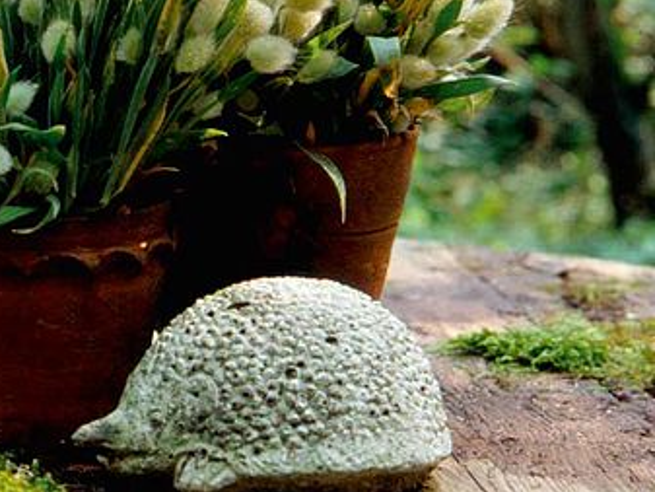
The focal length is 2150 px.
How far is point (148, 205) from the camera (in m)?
1.288
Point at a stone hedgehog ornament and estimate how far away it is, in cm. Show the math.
Location: (280, 397)
Endpoints: (74, 436), (440, 393)
Span in pixels = sqrt((440 - 74)^2 + (436 - 393)^2) = 369 px
Real span ≈ 20.3 cm
Distance from the camera = focal length * real span / span in pixels = 2150 * 20.3 / 369 = 118.3 cm
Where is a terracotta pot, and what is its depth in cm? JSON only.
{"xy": [45, 319], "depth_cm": 126.1}
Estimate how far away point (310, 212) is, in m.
1.351
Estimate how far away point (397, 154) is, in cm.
136.8
